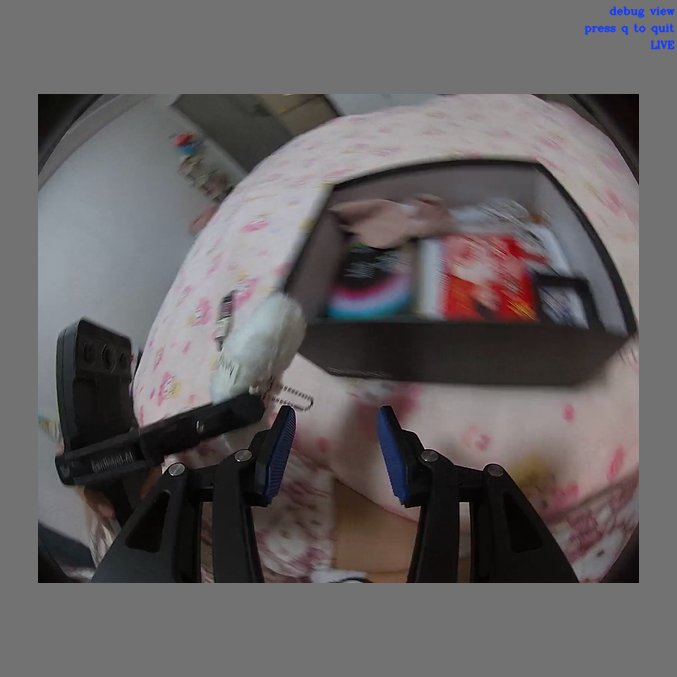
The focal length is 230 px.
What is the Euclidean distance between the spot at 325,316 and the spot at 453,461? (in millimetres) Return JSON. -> {"result_mm": 193}
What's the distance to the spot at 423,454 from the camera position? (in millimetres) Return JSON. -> {"result_mm": 72}
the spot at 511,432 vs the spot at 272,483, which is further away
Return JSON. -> {"result": "spot at 511,432"}
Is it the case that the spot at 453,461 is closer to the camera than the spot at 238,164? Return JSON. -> {"result": true}
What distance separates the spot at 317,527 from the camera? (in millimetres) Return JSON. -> {"result_mm": 163}
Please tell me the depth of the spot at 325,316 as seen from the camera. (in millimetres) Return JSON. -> {"result_mm": 249}
